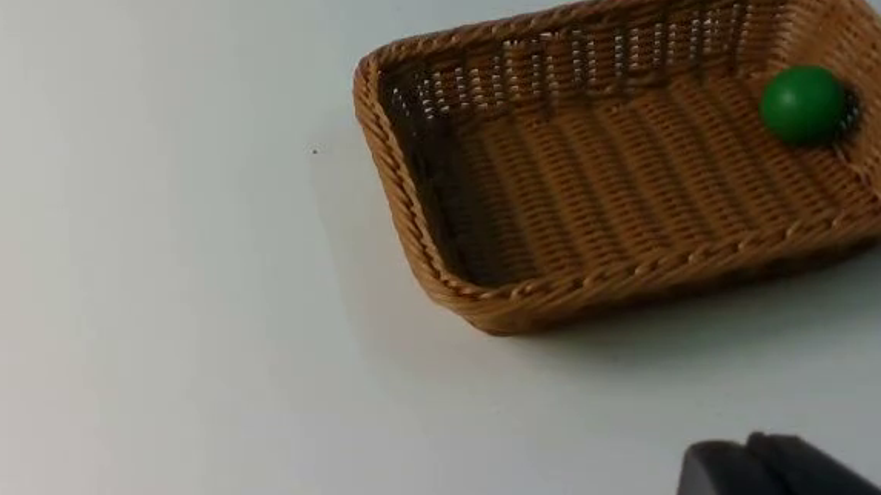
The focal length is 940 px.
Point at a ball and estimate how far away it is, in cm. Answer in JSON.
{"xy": [804, 106], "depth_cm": 52.7}
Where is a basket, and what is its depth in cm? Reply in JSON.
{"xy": [435, 249], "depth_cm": 45.5}
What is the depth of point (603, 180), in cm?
54.2
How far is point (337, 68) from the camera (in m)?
0.627
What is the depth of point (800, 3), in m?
0.563
